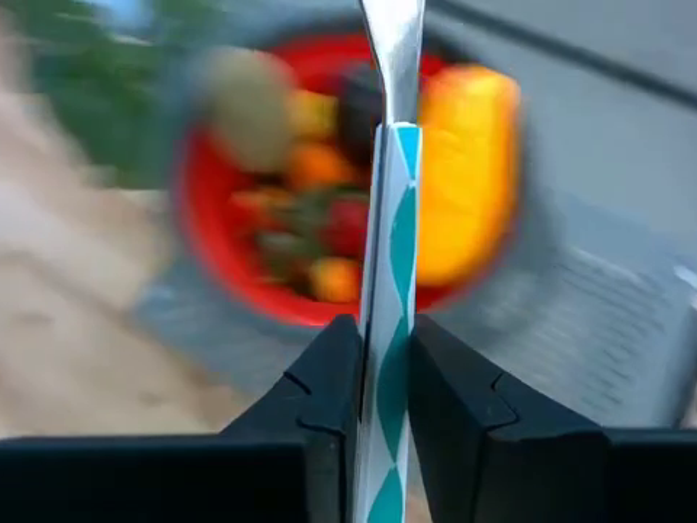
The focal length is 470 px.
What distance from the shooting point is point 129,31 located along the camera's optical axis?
28.7 cm

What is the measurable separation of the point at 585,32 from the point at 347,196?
44.7 cm

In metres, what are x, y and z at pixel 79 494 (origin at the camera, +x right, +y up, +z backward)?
(-0.020, -0.017, -0.035)

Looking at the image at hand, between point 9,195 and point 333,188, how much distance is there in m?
0.42

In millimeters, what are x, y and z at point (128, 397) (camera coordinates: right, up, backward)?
(-199, -123, -426)

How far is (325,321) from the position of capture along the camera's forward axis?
0.797 ft

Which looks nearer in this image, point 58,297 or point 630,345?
point 630,345

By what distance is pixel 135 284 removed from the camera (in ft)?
1.52

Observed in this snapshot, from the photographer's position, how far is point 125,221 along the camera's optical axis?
0.49m

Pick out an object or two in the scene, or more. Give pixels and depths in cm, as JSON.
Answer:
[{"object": "thin teal-and-white striped stick", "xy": [391, 218], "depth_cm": 9.9}]

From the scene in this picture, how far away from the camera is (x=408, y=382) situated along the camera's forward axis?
0.09 m

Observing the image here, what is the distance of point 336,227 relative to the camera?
28.0cm

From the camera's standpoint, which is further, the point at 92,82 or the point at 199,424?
the point at 199,424

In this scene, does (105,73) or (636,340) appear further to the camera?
(636,340)

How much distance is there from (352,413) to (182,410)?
39.0 cm

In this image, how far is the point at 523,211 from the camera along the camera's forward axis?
23.7 cm

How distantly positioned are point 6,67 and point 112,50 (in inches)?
16.06

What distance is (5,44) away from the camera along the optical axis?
0.58m
